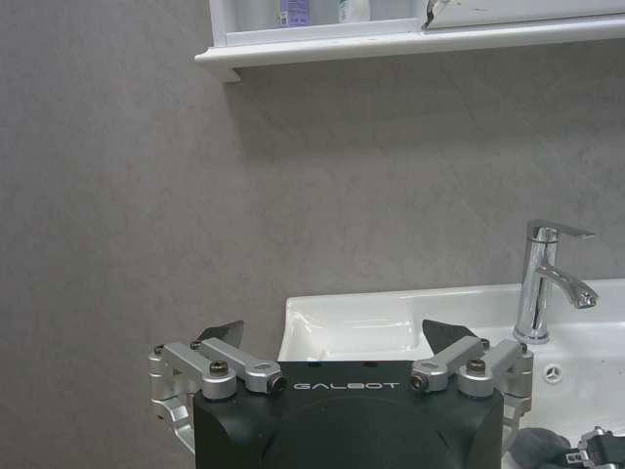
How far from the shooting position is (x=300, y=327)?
24.66 inches

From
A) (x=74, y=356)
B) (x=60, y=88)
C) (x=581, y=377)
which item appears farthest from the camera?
(x=74, y=356)

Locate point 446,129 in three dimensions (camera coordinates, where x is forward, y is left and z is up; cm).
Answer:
(60.8, -21.1, 17.4)

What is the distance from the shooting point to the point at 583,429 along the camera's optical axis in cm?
55.0

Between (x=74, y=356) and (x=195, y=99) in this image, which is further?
(x=74, y=356)

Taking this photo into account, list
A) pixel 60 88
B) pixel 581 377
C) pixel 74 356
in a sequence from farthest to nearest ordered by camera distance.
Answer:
pixel 74 356
pixel 60 88
pixel 581 377

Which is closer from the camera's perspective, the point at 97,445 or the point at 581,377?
the point at 581,377

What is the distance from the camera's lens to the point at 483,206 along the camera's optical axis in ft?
2.078

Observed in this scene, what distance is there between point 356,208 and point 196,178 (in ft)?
0.887

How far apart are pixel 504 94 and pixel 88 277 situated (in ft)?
2.506

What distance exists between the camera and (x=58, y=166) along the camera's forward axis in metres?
0.642

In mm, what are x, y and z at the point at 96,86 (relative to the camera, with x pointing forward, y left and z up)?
(612, 348, 245)

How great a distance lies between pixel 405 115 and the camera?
606 millimetres

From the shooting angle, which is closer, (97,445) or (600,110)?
(600,110)

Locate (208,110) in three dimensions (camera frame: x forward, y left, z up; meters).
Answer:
(0.614, 0.168, 0.205)

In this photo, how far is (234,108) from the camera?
61.1 cm

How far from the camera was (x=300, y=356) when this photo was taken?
58.2 centimetres

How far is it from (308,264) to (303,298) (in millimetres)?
60

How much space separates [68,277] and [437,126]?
2.253ft

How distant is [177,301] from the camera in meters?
0.687

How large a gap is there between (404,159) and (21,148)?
24.99 inches

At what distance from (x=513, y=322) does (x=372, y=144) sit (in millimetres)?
379

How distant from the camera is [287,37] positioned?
49.2cm
